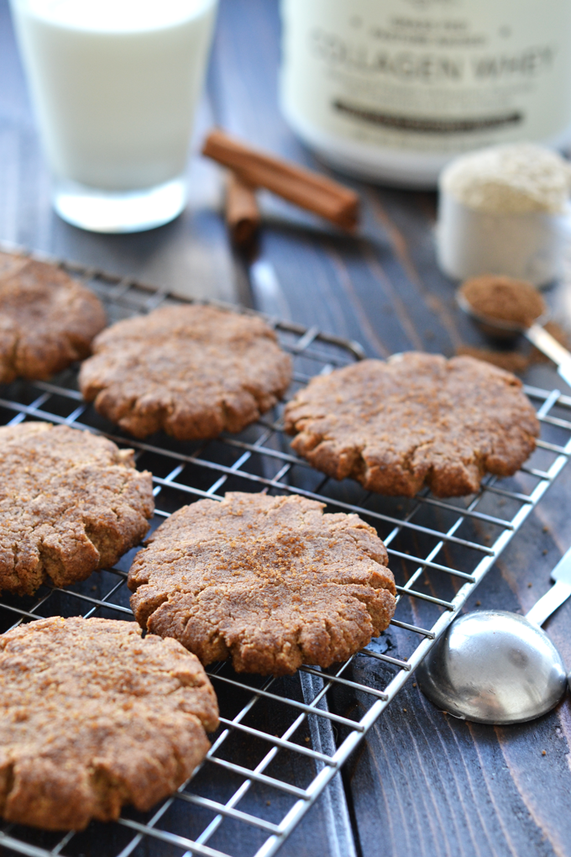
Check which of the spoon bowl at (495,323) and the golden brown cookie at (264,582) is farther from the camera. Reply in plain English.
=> Between the spoon bowl at (495,323) and the golden brown cookie at (264,582), the one lying at greater depth is the spoon bowl.
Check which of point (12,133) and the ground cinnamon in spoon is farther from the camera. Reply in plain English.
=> Between point (12,133) and the ground cinnamon in spoon, the one lying at greater depth is point (12,133).
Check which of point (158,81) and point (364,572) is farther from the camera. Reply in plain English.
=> Between point (158,81) and point (364,572), the one lying at greater depth is point (158,81).
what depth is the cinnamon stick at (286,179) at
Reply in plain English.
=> The picture puts the cinnamon stick at (286,179) at a depth of 24.3 in.
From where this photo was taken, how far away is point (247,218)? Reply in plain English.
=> Measured from the camera, point (247,218) is 23.6 in away.
